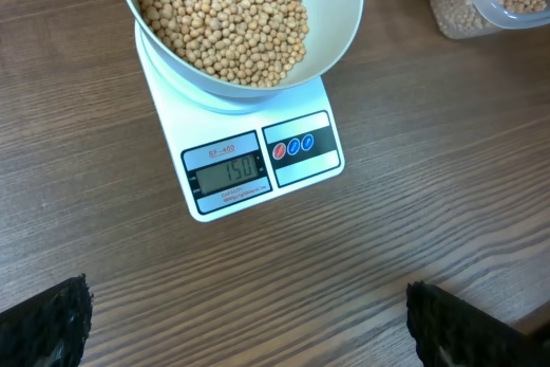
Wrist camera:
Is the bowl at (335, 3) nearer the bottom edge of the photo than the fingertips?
no
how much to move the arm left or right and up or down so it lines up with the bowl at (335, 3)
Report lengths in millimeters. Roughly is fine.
60 right, 77 up
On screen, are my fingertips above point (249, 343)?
yes
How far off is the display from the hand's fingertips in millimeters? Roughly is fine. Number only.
201
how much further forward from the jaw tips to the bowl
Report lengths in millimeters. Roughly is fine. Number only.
228
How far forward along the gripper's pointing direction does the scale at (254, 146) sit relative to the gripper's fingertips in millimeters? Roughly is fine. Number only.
208
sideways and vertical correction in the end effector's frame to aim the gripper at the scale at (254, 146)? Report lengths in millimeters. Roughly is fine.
3 left, 35 down
